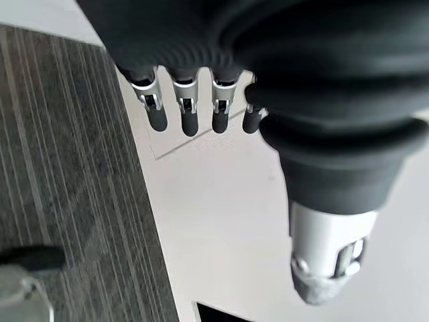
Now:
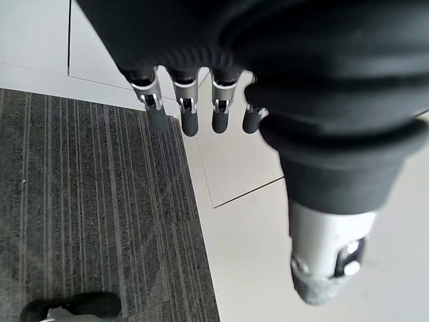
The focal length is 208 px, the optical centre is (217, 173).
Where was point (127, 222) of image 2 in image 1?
[46, 175]
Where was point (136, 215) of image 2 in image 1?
[58, 167]
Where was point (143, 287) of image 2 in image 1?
[75, 243]
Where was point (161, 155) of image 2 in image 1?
[87, 95]
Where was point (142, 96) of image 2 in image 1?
on the gripper
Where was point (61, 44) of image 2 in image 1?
out of view
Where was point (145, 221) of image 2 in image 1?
[71, 173]
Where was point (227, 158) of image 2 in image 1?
[168, 101]
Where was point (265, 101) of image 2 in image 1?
on the gripper
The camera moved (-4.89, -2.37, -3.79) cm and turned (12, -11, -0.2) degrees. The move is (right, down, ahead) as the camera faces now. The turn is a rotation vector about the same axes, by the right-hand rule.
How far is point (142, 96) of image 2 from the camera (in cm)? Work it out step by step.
In image 1: it moves with the camera, so can't triangulate
Estimated depth: about 13.9 cm
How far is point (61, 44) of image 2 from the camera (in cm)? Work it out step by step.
In image 1: out of view, so can't triangulate
Estimated depth: about 50.6 cm
